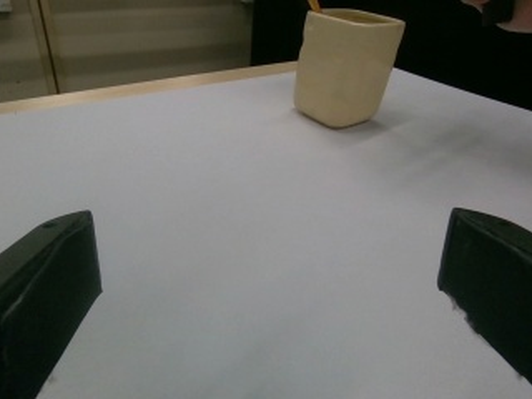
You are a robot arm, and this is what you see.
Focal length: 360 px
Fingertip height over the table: 9.5 centimetres
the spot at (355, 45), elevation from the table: 9.1 centimetres
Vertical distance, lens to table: 16.7 centimetres
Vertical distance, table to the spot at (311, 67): 5.9 centimetres
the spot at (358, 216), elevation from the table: 0.0 centimetres
